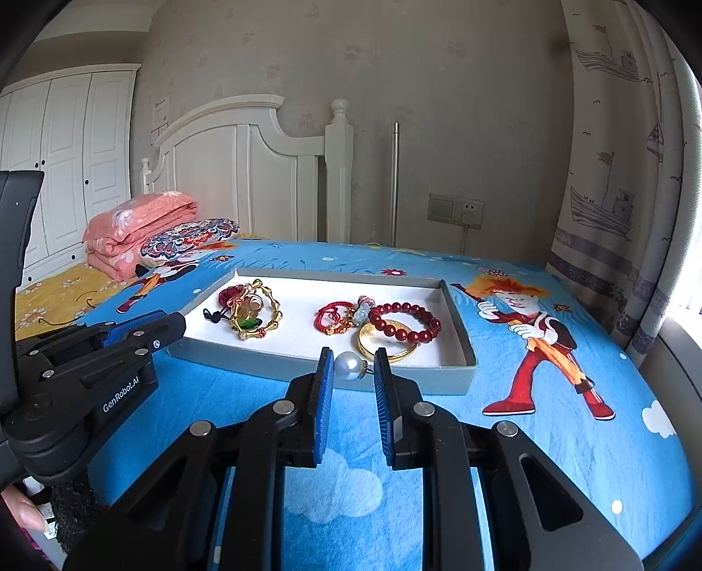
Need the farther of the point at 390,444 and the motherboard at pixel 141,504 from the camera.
not in frame

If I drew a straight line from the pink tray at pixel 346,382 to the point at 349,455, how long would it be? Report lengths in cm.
not visible

I wonder if the point at 208,146 is further away from the camera than the point at 223,104.
yes

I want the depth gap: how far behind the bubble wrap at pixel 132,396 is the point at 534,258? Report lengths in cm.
no bubble wrap visible

Let me know the depth of the tray at pixel 306,364. Report lengths in cm.
20.1

What's the camera depth reading for the white pearl earring? Report lengths in cm.
12.1

